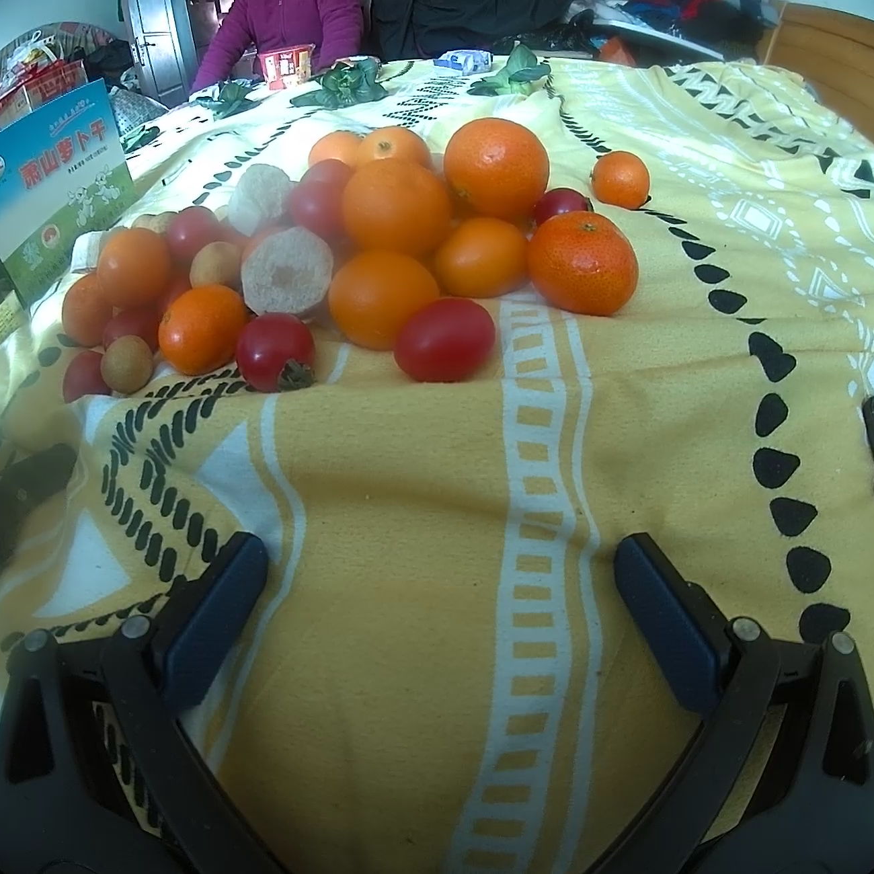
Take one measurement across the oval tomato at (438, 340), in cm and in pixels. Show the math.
True size ≈ 3.0 cm
Edges: (396, 340), (495, 340)
Apparent size = 495 - 396 = 99 px
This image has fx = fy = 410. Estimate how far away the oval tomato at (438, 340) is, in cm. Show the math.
Depth = focal length × true size / apparent size = 410 × 3.0 / 99 = 12.4 cm
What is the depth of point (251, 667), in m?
0.072
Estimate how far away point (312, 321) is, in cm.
14.2
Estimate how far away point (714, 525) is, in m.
0.090
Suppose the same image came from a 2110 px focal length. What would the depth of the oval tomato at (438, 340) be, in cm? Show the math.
Depth = focal length × true size / apparent size = 2110 × 3.0 / 99 = 63.9 cm
